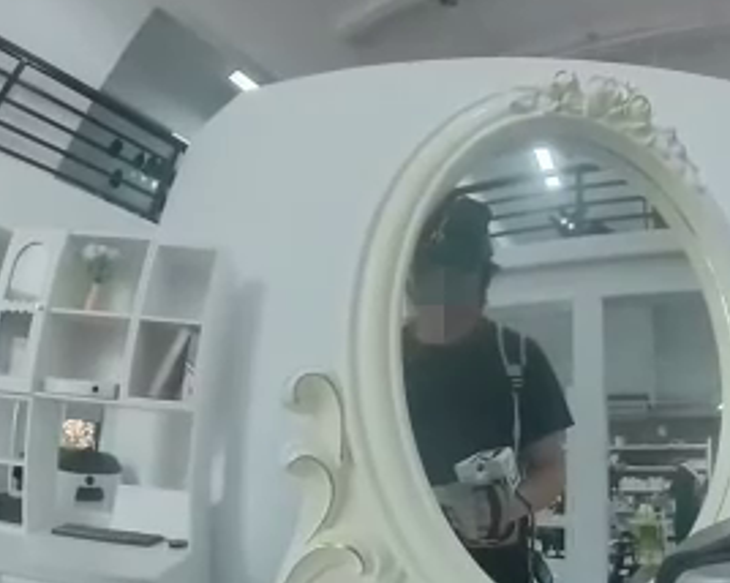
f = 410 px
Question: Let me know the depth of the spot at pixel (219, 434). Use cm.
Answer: Close to 176 cm.

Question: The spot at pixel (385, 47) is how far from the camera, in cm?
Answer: I'd say 489 cm.

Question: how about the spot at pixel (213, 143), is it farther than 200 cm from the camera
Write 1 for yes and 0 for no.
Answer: 1

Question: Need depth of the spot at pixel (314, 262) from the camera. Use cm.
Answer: It's 180 cm away.

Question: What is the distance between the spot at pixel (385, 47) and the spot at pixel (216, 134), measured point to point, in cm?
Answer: Around 245 cm, point to point.

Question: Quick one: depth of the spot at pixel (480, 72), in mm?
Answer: Depth: 1630 mm.

